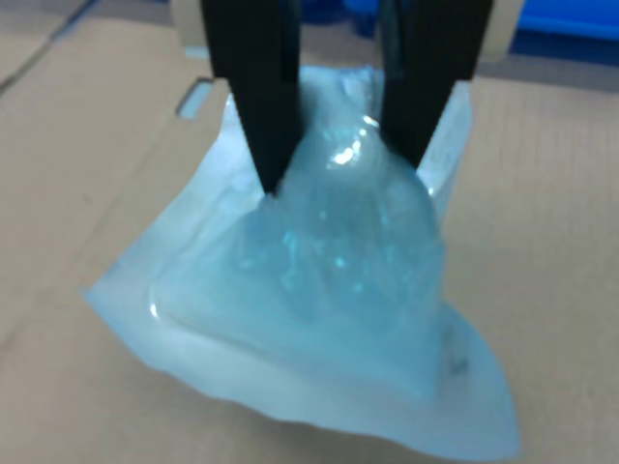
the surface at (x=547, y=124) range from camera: 9.4 in
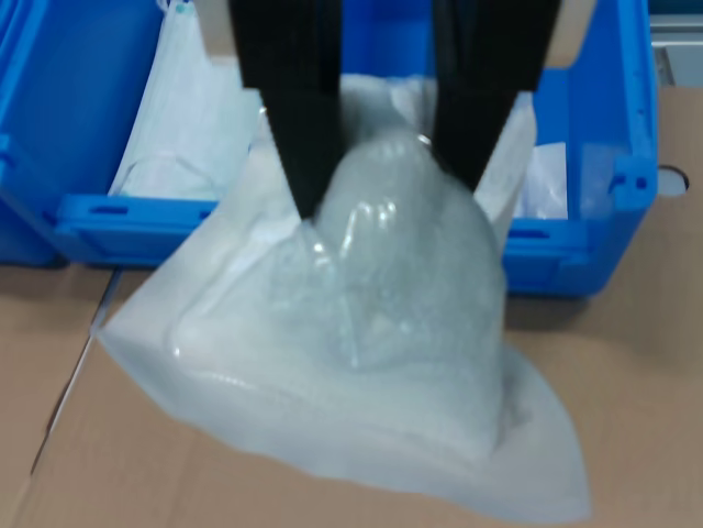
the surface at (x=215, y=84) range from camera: 17.6 in
